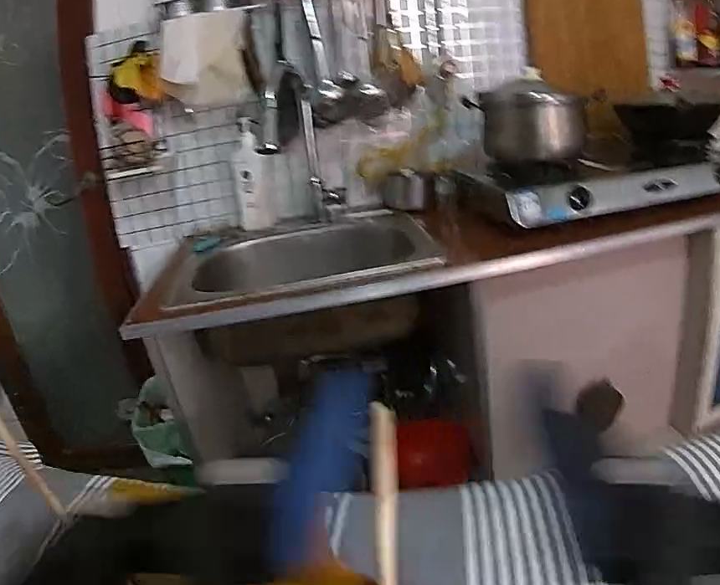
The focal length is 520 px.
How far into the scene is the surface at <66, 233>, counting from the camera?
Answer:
1.3m
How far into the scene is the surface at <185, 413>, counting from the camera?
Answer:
0.9m
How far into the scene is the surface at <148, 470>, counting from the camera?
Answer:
1.6m
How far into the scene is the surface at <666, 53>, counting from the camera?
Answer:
1.3m
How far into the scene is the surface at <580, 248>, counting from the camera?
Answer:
0.9m
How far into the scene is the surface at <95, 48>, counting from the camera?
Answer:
1.1m
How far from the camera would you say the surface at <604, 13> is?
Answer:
1.2m
